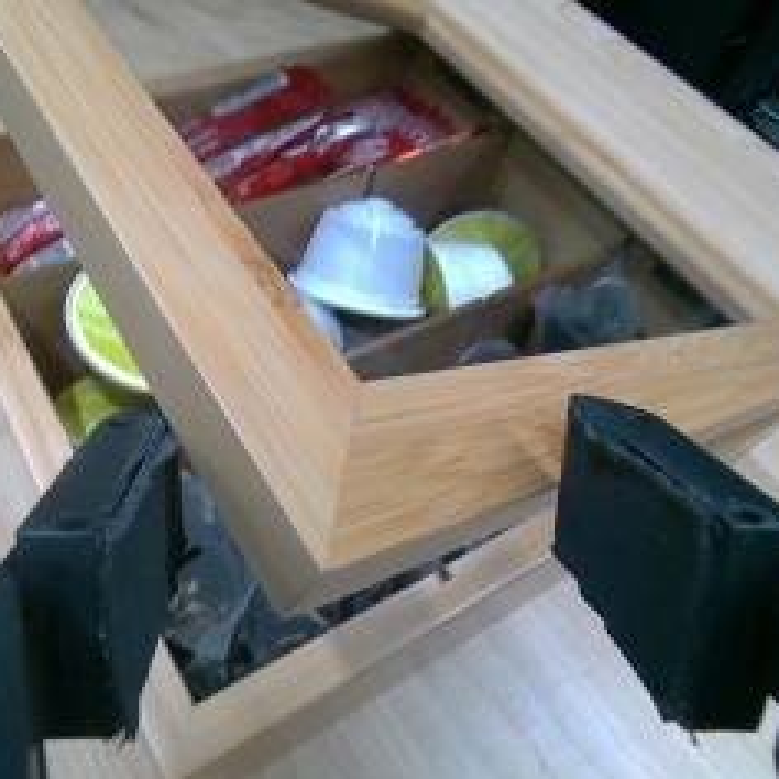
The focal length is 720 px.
the cup at (361, 262) width, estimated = 41 millimetres
the cup at (361, 262) camera distance = 247 millimetres
